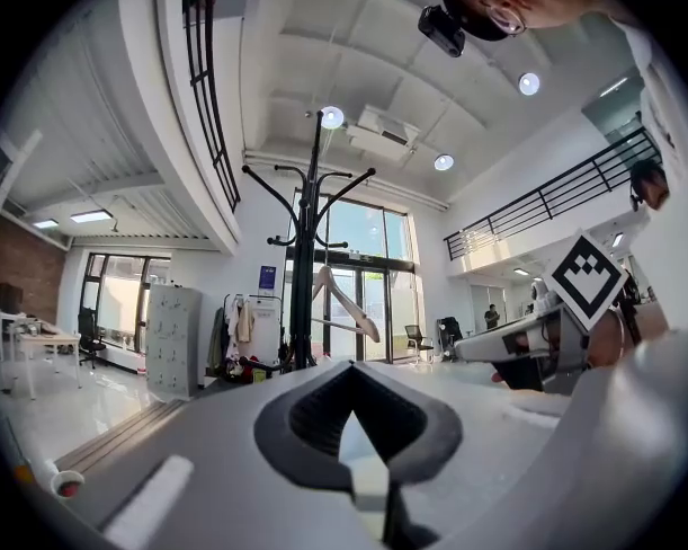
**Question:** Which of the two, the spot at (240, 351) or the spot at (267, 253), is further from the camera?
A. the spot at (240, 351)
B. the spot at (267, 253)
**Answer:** B

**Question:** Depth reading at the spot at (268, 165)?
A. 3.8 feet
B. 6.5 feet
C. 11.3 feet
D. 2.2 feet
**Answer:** C

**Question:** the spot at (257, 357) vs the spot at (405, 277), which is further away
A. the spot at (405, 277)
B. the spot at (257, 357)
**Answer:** A

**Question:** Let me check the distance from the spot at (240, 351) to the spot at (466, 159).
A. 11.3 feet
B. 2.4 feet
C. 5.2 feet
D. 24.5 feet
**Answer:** D

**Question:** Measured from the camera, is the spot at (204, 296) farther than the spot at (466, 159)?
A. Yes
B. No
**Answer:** B

